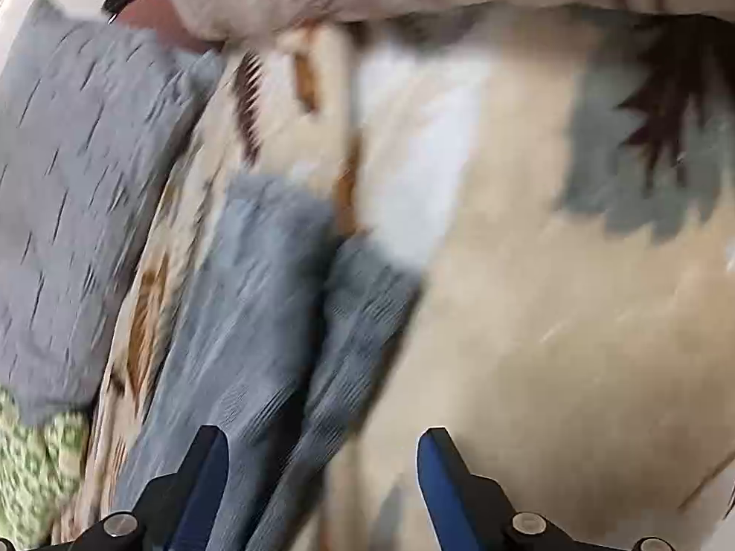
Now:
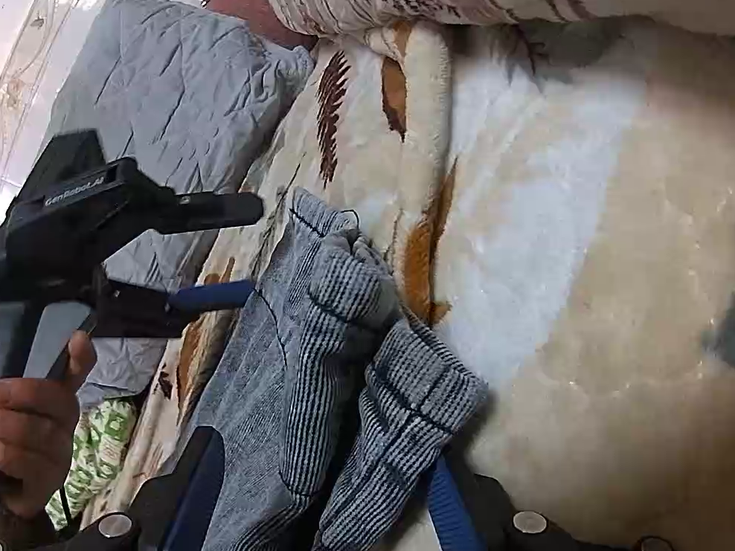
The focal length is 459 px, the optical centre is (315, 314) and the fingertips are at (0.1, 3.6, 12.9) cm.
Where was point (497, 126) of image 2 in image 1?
[393, 94]
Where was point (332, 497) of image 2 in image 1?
[312, 384]
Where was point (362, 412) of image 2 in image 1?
[324, 304]
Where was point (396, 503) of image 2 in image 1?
[366, 374]
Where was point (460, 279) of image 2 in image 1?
[378, 207]
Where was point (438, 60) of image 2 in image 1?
[342, 50]
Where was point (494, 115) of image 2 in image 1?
[390, 86]
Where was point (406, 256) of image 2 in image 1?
[334, 200]
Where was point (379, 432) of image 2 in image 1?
[344, 321]
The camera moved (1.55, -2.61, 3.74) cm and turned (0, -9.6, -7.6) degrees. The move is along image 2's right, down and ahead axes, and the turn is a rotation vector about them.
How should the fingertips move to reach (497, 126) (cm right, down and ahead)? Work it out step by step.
Same point in image 1: (393, 94)
Lens distortion: too large to triangulate
Estimated depth ≈ 13.3 cm
Right of the camera ≈ 6.0 cm
Down from the camera ≈ -6.2 cm
Offset = (right, down, depth) − fingertips = (6.0, -6.2, 13.3) − (0.1, 3.6, 12.9) = (5.9, -9.8, 0.4) cm
Between the fingers? no
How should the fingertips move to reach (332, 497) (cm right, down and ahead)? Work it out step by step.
Same point in image 1: (312, 384)
Lens distortion: too large to triangulate
Estimated depth ≈ 12.1 cm
Right of the camera ≈ 0.5 cm
Down from the camera ≈ 5.1 cm
Offset = (right, down, depth) − fingertips = (0.5, 5.1, 12.1) − (0.1, 3.6, 12.9) = (0.4, 1.5, -0.8) cm
Between the fingers? maybe
